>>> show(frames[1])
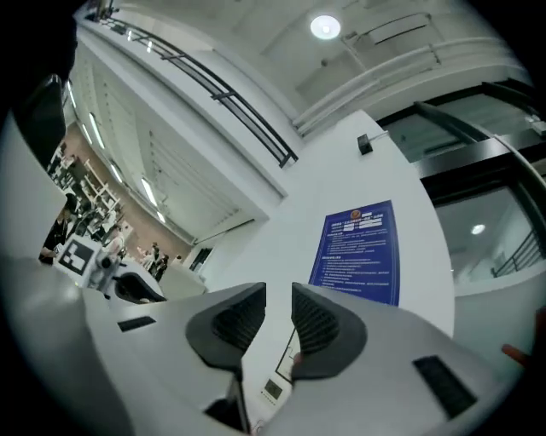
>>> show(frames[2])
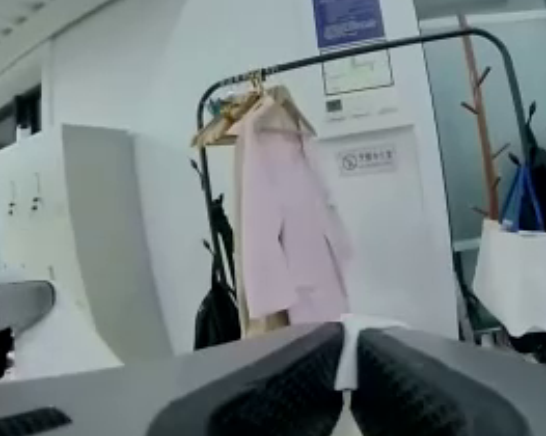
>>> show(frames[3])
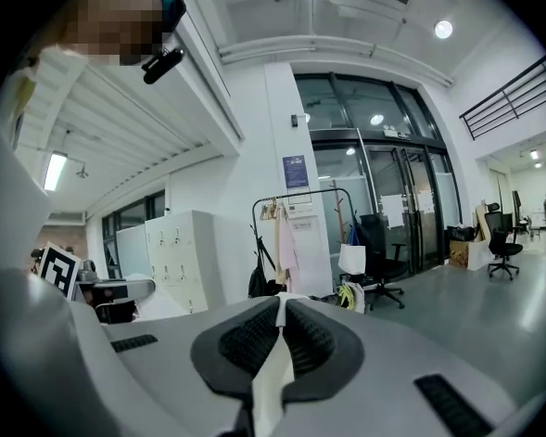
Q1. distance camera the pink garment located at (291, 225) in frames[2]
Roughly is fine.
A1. 93 centimetres

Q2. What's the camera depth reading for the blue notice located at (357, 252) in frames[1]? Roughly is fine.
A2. 39 centimetres

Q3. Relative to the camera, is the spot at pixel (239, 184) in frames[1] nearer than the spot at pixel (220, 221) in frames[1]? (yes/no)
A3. yes

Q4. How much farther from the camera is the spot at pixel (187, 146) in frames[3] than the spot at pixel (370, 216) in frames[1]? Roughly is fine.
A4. 154 centimetres

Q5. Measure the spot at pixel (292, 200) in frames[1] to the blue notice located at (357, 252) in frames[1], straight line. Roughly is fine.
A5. 76 centimetres

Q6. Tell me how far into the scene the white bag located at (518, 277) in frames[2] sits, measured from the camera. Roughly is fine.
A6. 69 centimetres

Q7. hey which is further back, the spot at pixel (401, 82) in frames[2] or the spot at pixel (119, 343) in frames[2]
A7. the spot at pixel (119, 343) in frames[2]

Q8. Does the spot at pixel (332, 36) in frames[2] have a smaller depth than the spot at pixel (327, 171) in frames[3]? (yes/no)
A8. yes

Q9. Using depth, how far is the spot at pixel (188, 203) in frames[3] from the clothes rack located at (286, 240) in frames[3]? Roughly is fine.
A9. 181 centimetres

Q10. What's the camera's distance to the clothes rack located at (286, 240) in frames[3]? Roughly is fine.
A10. 122 centimetres

